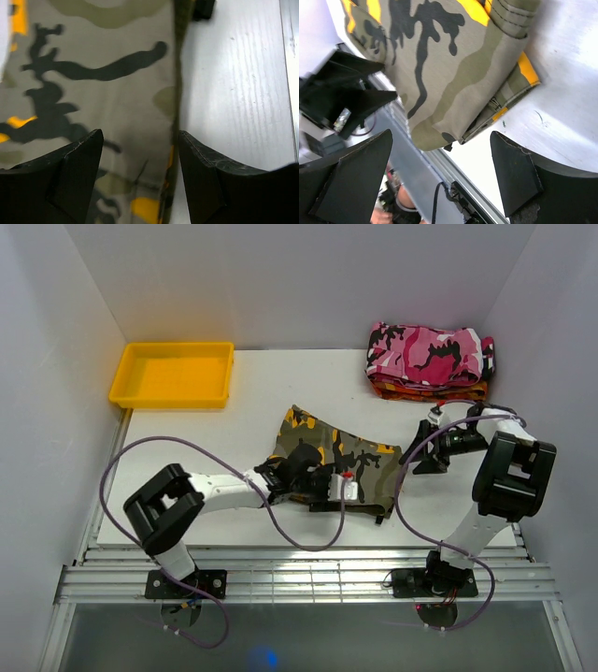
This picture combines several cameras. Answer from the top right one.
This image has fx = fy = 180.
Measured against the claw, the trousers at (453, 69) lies right.
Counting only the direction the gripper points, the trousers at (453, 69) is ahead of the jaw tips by 0.076 m.
